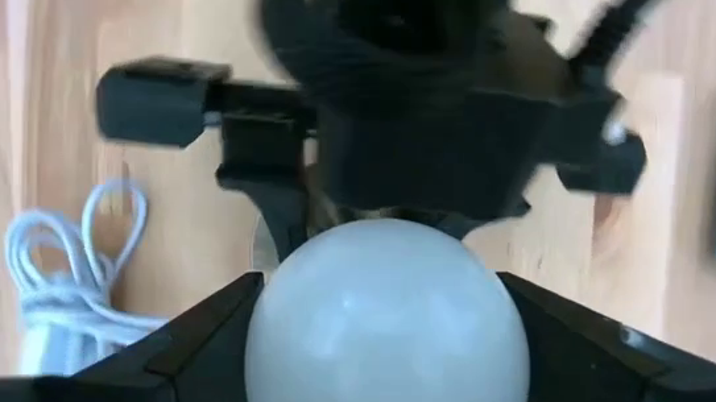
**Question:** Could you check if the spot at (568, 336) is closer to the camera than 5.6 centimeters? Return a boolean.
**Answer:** False

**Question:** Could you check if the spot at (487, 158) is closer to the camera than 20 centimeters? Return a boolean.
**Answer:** True

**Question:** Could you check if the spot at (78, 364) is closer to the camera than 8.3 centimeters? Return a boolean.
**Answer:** False

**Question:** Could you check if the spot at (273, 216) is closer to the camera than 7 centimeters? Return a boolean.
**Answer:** False

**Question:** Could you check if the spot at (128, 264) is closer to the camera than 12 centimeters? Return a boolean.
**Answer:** False

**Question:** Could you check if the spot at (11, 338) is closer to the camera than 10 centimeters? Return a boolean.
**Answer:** False

